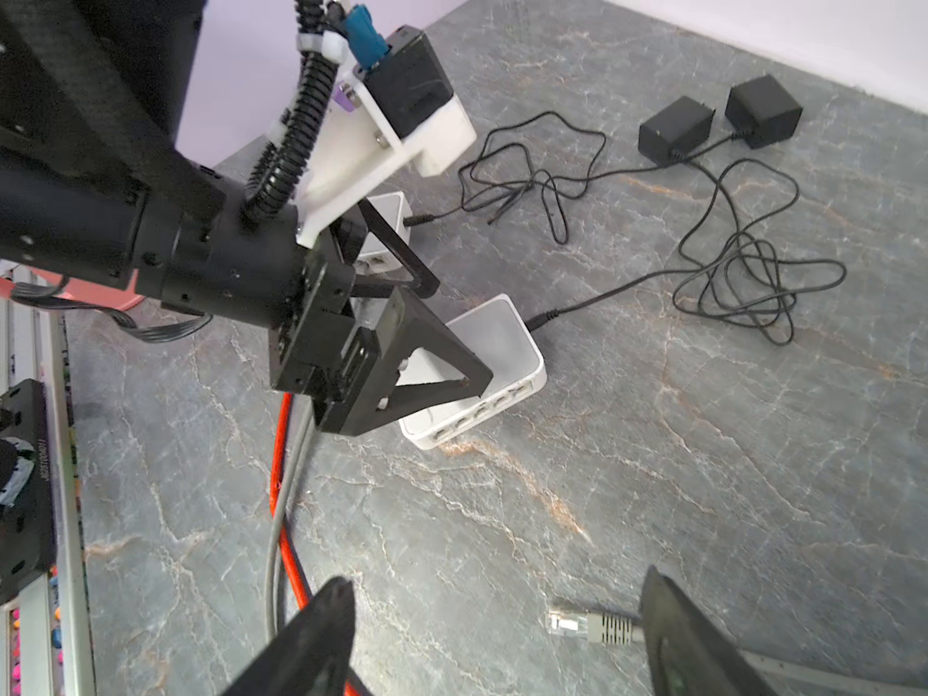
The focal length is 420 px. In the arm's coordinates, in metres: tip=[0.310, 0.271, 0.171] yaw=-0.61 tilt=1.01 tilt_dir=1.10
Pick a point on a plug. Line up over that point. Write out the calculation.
Plug: at (762, 110)
Spot straight below the gripper: (555, 613)
Offset right in the image: about 0.190 m
Offset up in the image: about 0.323 m
Image right, in the arm's axes = (cos(yaw), sin(yaw)) = (cos(-0.61), sin(-0.61)) = (0.820, -0.573)
Image up, in the arm's axes = (-sin(yaw), cos(yaw)) = (0.573, 0.820)
Move = offset right * image right + offset up * image up = 0.190 * (0.820, -0.573) + 0.323 * (0.573, 0.820) = (0.341, 0.156) m
Target = tip + move = (0.310, 0.271) + (0.341, 0.156) = (0.651, 0.427) m
Distance to move = sqrt(0.341^2 + 0.156^2) = 0.375 m
Already lined up (within 0.02 m)? 0.375 >= 0.02, so no
